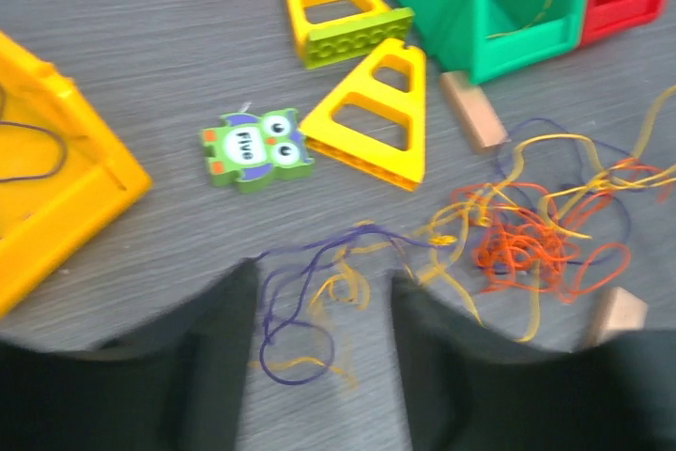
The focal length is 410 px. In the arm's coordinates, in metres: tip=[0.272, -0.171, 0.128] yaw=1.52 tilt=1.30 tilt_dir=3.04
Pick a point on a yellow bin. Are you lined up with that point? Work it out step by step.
Yellow bin: at (39, 176)
Going straight down, the gripper lands at: (293, 331)
Offset right in the image ≈ -0.166 m
Offset up in the image ≈ 0.091 m
Image right, in the arm's axes = (cos(yaw), sin(yaw)) = (cos(1.52), sin(1.52)) = (0.051, 0.999)
Image up, in the arm's axes = (-sin(yaw), cos(yaw)) = (-0.999, 0.051)
Move = offset right × image right + offset up × image up = -0.166 × (0.051, 0.999) + 0.091 × (-0.999, 0.051) = (-0.099, -0.161) m
Goal = tip + move = (0.272, -0.171) + (-0.099, -0.161) = (0.173, -0.332) m
Length of the move = √((-0.099)² + (-0.161)²) = 0.189 m
Lined up (within 0.02 m)? 0.189 ≥ 0.02, so no
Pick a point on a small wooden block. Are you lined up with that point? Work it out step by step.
Small wooden block: at (482, 126)
Going straight down, the gripper lands at: (293, 331)
Offset right in the image ≈ 0.144 m
Offset up in the image ≈ 0.162 m
Image right, in the arm's axes = (cos(yaw), sin(yaw)) = (cos(1.52), sin(1.52)) = (0.051, 0.999)
Image up, in the arm's axes = (-sin(yaw), cos(yaw)) = (-0.999, 0.051)
Move = offset right × image right + offset up × image up = 0.144 × (0.051, 0.999) + 0.162 × (-0.999, 0.051) = (-0.154, 0.152) m
Goal = tip + move = (0.272, -0.171) + (-0.154, 0.152) = (0.118, -0.019) m
Length of the move = √((-0.154)² + 0.152²) = 0.216 m
Lined up (within 0.02 m)? 0.216 ≥ 0.02, so no
